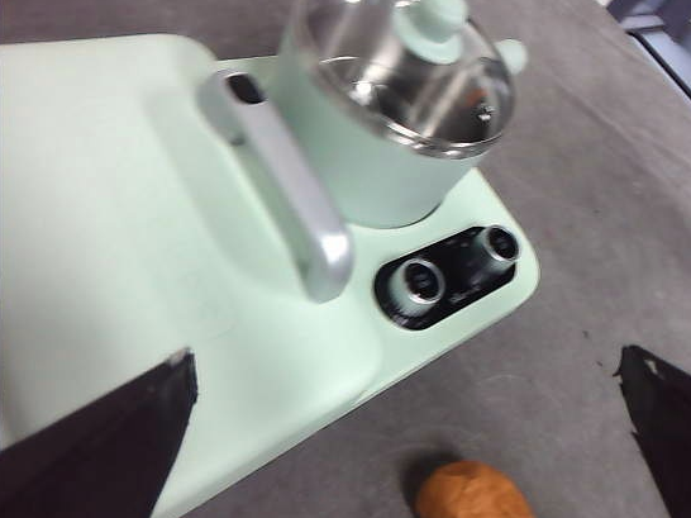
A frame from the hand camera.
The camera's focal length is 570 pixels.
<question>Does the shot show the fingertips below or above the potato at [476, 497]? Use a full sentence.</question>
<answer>The fingertips appear above the potato at [476, 497] in the shot.</answer>
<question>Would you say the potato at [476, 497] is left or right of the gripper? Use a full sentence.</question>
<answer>Horizontally, the potato at [476, 497] is offset from the gripper to the right.</answer>
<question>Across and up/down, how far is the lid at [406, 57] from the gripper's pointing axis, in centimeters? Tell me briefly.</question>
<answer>It's 0.3 centimeters to the left and 4.5 centimeters up.</answer>
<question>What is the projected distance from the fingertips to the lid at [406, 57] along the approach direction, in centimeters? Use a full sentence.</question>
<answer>For the fingertips to be even with the lid at [406, 57], the arm must advance 27.2 centimeters.</answer>
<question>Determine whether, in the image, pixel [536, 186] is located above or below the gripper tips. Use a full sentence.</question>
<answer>Pixel [536, 186] appears above the gripper tips in the image.</answer>
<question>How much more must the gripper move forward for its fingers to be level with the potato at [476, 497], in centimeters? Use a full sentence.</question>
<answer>Along the tool axis, the potato at [476, 497] sits beyond the tool tip by 16.5 centimeters.</answer>
